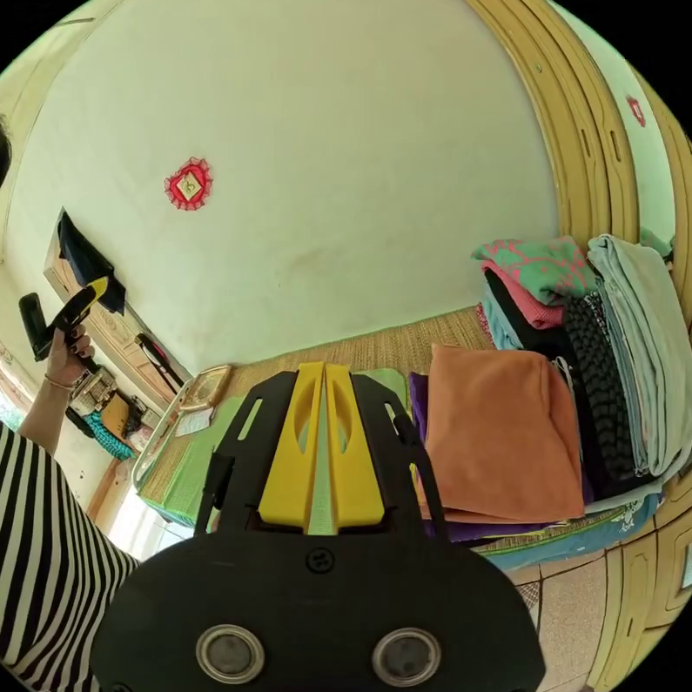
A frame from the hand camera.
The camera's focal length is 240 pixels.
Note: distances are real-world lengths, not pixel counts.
straight-line distance the spot at pixel [269, 214] to the spot at pixel [333, 271] ... 377 mm.
straight-line distance the spot at pixel [340, 249] to the spot at pixel [286, 338] ... 598 mm.
straight-line distance the spot at pixel [338, 157] to the spot at pixel [107, 344] ... 2622 mm.
shallower of the spot at pixel [338, 157] and the spot at pixel [107, 344] ... The spot at pixel [338, 157].
